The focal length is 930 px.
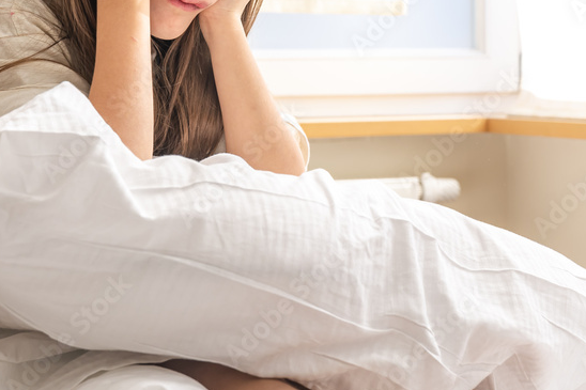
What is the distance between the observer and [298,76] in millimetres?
1881

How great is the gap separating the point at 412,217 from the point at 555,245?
4.06 feet

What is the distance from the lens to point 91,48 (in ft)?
3.67

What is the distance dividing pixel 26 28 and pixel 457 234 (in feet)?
1.90

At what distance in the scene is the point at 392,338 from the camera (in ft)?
2.28

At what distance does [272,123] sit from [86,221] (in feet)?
1.81

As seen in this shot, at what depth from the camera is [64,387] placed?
0.70 meters

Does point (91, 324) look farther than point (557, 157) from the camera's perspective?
No

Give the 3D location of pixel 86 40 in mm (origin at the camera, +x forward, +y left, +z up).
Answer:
(1118, 247, 186)

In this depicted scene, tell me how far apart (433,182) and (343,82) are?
279 mm

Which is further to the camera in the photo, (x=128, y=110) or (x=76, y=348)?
(x=128, y=110)

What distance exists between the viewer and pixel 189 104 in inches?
48.2

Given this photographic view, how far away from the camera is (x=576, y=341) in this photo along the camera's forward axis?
77 cm

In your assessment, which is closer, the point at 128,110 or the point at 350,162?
the point at 128,110

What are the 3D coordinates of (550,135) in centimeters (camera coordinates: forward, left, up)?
(183, -51, 12)

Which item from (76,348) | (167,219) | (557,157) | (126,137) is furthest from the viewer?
(557,157)

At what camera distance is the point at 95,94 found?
3.11 ft

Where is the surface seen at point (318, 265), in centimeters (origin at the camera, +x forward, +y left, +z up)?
(67, -2, -5)

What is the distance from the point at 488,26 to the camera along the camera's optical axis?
203cm

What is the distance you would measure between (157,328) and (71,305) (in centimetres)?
6

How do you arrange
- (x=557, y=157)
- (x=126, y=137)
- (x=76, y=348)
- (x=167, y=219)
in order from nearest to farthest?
1. (x=167, y=219)
2. (x=76, y=348)
3. (x=126, y=137)
4. (x=557, y=157)

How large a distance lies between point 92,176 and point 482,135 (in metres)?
1.50

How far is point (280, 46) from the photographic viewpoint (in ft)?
6.28
